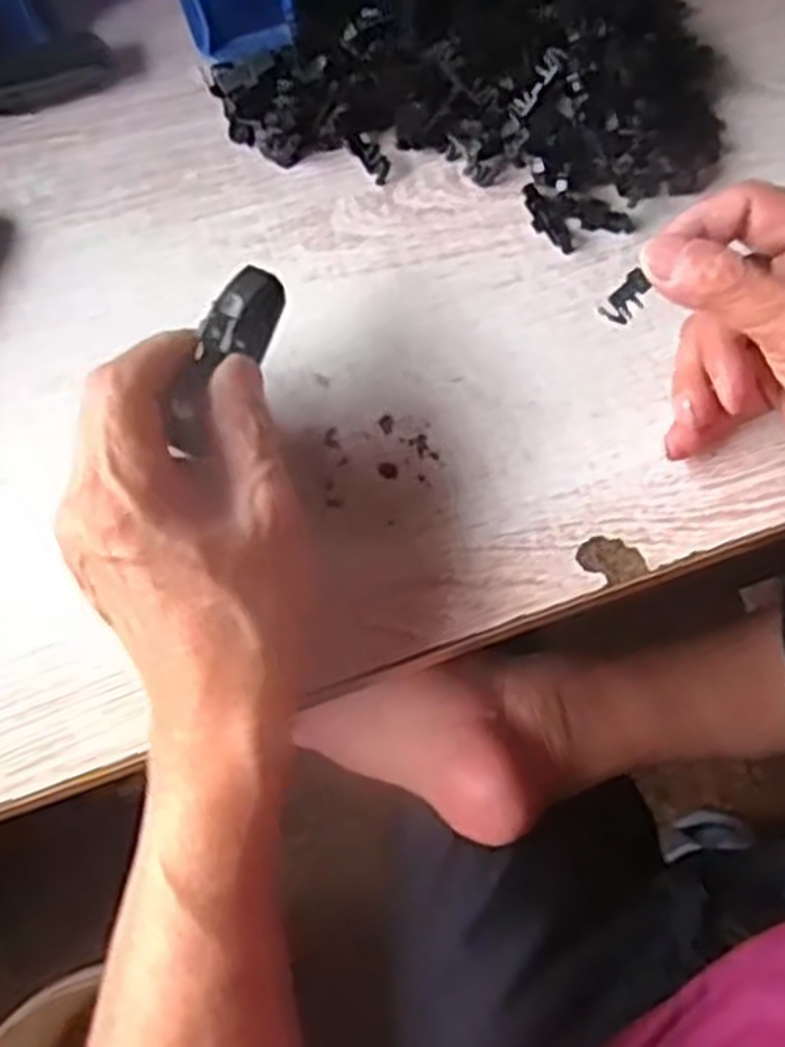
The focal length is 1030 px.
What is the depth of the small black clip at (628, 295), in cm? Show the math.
Edge pixels: (645, 272), (607, 320)
Actual size ~ 2.3 cm
Apparent size = sqrt((645 - 607)**2 + (320 - 272)**2) = 61 px
Distance = focal length * actual size / apparent size = 1030 * 2.3 / 61 = 38.8 cm
